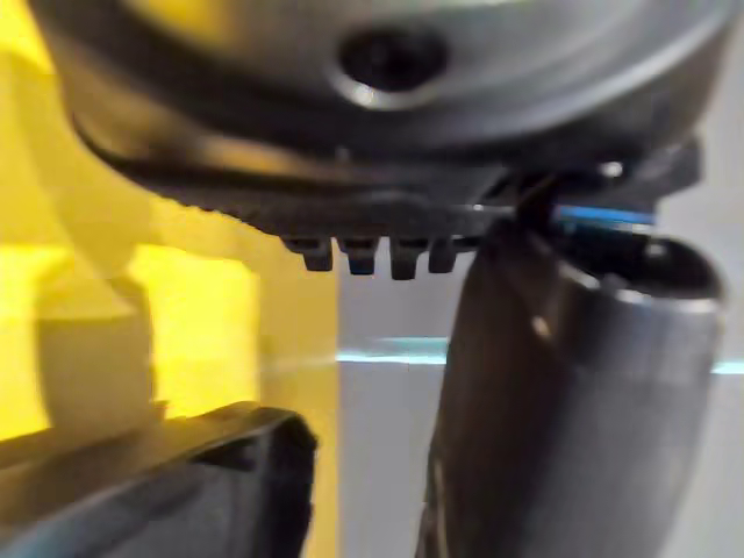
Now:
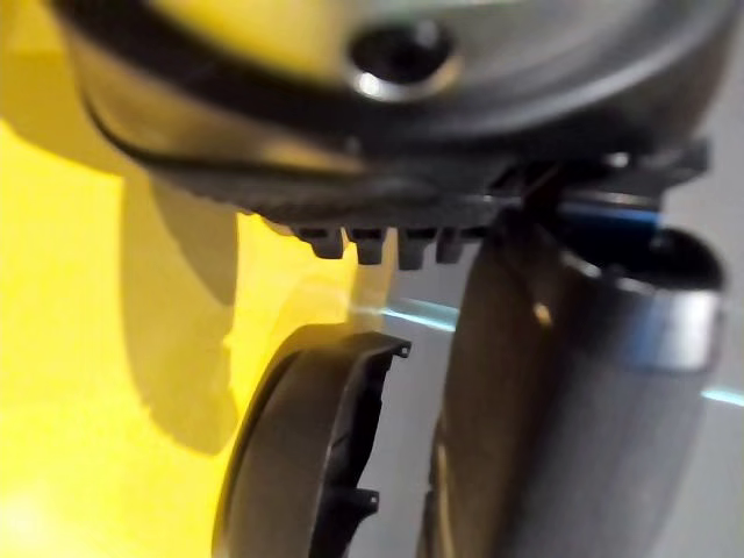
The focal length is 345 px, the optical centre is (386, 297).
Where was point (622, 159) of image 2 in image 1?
moved
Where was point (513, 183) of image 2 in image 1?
on the gripper
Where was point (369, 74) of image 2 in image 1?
moved
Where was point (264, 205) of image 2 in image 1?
on the gripper
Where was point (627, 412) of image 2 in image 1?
moved
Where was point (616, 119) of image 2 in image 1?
on the gripper
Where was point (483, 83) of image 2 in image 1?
moved
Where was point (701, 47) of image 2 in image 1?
on the gripper
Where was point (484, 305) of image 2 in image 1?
on the gripper
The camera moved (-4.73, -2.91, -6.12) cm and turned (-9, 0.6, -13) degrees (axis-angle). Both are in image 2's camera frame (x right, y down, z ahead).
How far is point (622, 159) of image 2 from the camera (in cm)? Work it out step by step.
Match in image 1: it moved, so can't triangulate
Estimated depth: about 5.2 cm
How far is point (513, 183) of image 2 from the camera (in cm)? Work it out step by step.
Match in image 1: it moves with the camera, so can't triangulate
Estimated depth: about 5.6 cm
